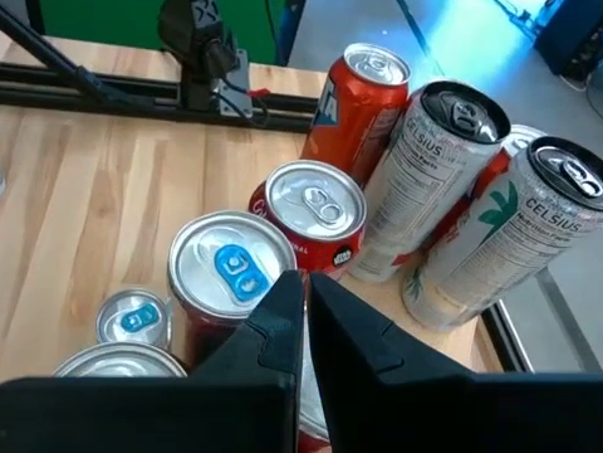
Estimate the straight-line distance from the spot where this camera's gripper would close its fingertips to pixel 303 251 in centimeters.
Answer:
9.2

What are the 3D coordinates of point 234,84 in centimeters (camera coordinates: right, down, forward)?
(-10.9, -22.9, 65.4)

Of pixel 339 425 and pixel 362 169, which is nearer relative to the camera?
pixel 339 425

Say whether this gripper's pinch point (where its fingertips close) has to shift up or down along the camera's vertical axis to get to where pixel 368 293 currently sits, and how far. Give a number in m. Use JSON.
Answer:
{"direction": "down", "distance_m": 0.037}

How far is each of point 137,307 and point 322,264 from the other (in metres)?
0.160

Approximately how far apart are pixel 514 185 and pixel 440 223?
7.2 cm

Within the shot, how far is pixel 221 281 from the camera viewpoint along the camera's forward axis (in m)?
0.159

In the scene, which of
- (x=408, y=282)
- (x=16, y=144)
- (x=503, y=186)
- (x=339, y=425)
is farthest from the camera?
(x=16, y=144)

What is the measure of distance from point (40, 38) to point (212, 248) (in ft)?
1.681

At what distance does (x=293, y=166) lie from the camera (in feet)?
0.738

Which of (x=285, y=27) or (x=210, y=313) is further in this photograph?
(x=285, y=27)

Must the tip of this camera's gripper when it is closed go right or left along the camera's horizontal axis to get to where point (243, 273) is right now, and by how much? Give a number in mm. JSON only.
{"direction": "left", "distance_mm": 27}

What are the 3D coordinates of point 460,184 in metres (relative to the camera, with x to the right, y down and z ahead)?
(0.093, -0.025, 0.246)

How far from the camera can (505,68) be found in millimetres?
2909

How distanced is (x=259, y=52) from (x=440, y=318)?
1.526 meters

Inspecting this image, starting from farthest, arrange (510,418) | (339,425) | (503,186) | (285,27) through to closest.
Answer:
(285,27), (503,186), (339,425), (510,418)

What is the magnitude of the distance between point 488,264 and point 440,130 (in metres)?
0.091

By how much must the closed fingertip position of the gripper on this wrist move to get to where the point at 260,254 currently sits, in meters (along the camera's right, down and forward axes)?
(-0.021, -0.006, 0.062)

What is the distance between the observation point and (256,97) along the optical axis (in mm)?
658

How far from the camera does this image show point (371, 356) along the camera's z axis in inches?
2.53

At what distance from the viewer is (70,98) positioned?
0.565 meters

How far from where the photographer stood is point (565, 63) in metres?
2.942

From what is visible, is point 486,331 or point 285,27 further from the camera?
point 285,27

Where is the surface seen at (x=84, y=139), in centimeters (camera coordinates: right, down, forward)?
(-30.2, -12.2, 54.7)

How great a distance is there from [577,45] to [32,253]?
3.482 meters

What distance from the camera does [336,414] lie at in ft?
0.263

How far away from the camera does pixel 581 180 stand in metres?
0.224
